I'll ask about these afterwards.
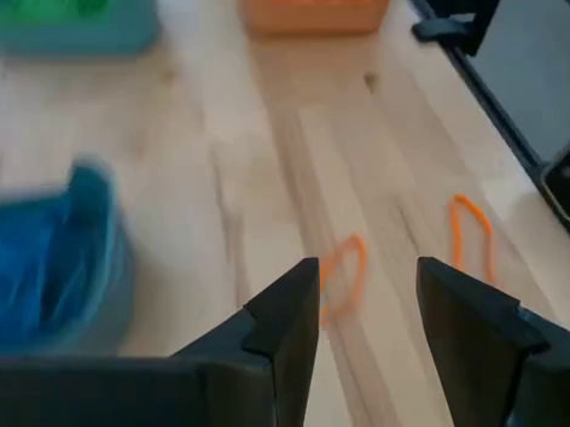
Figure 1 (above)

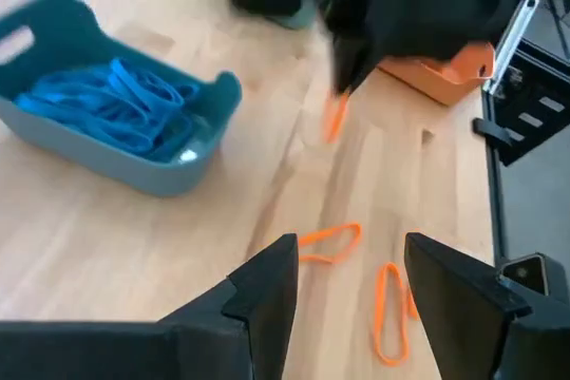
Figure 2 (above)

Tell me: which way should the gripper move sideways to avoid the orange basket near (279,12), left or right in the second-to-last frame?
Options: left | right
right
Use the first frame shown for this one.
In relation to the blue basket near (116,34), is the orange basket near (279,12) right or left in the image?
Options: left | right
right
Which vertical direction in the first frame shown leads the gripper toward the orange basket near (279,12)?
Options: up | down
up
